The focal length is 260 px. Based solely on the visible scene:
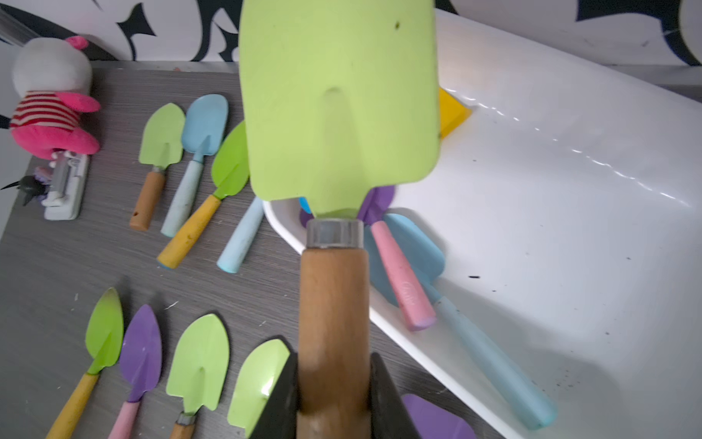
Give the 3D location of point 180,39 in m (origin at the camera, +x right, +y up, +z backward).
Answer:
(-0.274, 0.269, -0.394)

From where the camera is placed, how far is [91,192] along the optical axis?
0.412m

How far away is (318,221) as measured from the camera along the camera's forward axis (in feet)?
0.262

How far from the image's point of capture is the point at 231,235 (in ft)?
1.093

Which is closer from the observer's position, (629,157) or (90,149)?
(629,157)

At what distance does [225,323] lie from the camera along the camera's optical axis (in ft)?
1.030

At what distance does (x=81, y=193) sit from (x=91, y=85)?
0.206 meters

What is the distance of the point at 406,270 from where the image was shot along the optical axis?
233 mm

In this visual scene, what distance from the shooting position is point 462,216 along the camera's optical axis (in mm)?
269

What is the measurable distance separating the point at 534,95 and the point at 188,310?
448mm

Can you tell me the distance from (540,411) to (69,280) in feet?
2.036

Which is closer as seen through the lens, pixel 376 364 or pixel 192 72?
pixel 376 364

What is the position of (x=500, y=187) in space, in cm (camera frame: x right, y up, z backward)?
(14.8, 3.0, -26.6)

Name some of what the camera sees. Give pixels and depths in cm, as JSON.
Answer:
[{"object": "light green pointed shovel", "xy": [336, 97], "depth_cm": 8.1}]

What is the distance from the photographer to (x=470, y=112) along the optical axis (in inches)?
10.74

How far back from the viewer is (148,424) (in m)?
0.314

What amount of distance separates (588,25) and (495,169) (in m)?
0.150

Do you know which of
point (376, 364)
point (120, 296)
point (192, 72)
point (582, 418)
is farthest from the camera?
point (192, 72)
